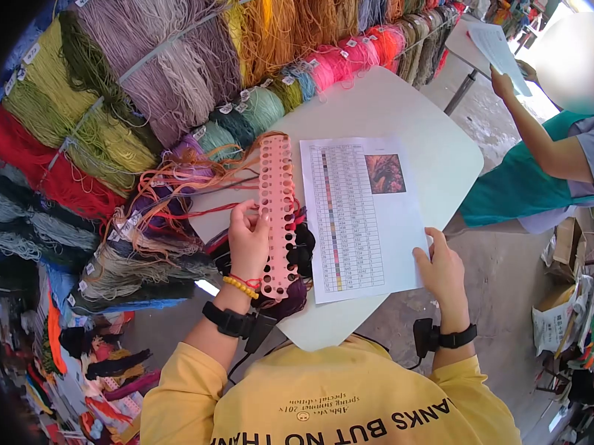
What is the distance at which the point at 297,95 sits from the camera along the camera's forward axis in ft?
1.356

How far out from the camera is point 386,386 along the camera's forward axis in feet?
0.615

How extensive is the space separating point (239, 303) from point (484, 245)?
1.900 m

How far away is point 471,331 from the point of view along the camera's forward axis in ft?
0.834

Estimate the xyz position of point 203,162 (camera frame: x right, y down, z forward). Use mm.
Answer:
(-163, -104, 364)

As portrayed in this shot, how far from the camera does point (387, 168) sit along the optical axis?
405 millimetres

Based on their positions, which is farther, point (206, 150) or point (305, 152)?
point (305, 152)

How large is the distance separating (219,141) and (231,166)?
0.060 metres

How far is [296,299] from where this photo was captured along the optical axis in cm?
32.4

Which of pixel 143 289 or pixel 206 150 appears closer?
pixel 206 150

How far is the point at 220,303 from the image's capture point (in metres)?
0.288

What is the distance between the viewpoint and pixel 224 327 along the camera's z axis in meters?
0.273

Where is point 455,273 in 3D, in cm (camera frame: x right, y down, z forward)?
(23.7, 7.7, 27.9)

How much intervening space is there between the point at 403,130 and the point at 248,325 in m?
0.466

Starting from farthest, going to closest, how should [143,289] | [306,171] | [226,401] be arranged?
[143,289] → [306,171] → [226,401]

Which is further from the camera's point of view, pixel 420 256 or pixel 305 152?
pixel 305 152

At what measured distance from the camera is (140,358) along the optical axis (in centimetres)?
83.8

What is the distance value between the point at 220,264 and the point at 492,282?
2.014m

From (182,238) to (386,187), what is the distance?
1.431 feet

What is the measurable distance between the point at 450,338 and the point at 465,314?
0.046 meters

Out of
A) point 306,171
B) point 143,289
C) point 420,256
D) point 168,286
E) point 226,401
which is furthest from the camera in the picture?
point 168,286

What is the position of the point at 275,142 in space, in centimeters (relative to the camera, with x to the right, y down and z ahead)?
(-4.2, -15.5, 42.1)

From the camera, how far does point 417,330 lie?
302 mm
